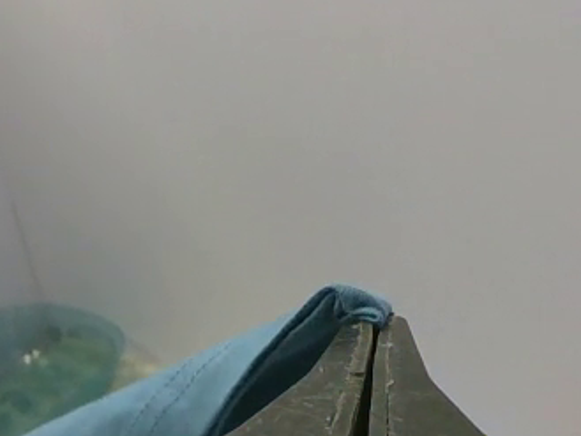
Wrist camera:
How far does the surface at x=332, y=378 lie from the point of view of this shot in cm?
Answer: 10.4 cm
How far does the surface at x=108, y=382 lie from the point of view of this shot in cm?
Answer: 108.8 cm
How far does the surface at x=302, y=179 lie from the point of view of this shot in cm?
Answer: 81.6 cm
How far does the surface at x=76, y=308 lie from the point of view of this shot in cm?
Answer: 116.8 cm
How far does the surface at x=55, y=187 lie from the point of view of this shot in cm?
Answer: 105.3 cm
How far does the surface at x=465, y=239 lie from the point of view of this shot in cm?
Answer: 73.8 cm
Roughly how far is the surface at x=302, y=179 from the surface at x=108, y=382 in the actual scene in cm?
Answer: 49.1 cm
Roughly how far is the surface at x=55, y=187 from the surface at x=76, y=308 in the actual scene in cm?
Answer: 21.9 cm
